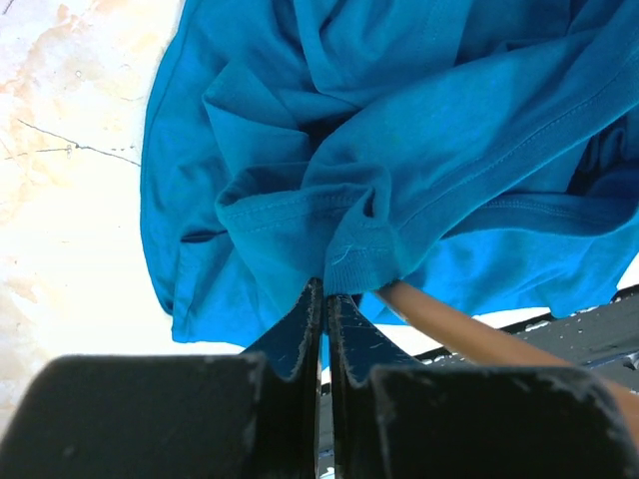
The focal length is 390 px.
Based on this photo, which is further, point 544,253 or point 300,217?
point 544,253

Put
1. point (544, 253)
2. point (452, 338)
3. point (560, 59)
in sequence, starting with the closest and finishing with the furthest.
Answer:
point (452, 338)
point (560, 59)
point (544, 253)

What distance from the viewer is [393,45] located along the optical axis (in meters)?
0.190

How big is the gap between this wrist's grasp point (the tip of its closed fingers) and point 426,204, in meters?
0.071

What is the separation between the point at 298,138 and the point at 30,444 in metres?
0.173

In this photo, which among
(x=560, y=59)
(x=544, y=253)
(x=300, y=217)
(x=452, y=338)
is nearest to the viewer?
(x=452, y=338)

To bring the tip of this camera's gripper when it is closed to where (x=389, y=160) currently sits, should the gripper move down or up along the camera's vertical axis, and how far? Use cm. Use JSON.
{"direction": "up", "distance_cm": 5.8}

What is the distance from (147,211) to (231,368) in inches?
8.15

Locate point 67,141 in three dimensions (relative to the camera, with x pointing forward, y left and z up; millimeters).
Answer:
(202, 135, 52)

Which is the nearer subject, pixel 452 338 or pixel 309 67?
pixel 452 338

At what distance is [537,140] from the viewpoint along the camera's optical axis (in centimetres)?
17.3

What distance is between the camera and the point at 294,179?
184 mm

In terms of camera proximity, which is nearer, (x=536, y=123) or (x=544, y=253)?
(x=536, y=123)

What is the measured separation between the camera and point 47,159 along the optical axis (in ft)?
0.670

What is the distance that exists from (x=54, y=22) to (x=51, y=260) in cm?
12.8

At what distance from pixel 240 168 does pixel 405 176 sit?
82mm

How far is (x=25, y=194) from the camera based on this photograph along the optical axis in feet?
0.688

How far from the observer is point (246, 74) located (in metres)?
0.187

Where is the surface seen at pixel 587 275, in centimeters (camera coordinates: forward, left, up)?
(22.7, -15.5, -2.1)

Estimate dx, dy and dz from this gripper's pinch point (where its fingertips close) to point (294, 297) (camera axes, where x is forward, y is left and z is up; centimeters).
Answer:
(1.2, 1.4, -0.5)

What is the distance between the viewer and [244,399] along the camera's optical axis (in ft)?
0.105

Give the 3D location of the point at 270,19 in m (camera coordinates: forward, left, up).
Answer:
(0.187, 0.026, 0.107)

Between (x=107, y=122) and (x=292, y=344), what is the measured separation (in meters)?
0.178

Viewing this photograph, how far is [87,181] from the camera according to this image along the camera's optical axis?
0.212m

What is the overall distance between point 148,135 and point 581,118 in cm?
20.1

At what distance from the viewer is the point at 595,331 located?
0.321m

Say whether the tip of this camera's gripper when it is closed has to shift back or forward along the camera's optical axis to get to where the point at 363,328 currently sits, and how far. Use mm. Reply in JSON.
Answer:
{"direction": "back", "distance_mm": 52}
